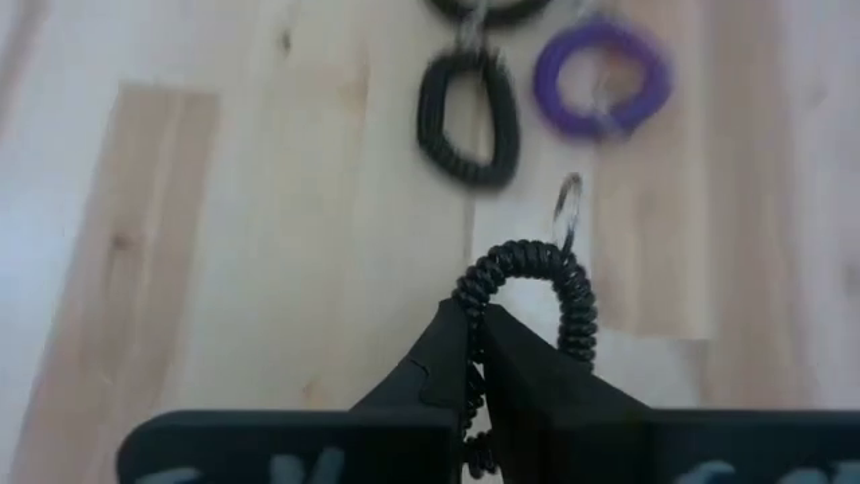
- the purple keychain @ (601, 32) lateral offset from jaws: 56 mm to the right
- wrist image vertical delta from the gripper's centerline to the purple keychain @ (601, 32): 74 mm up
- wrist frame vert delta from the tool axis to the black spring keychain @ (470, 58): 64 mm up
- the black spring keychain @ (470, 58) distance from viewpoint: 164 mm
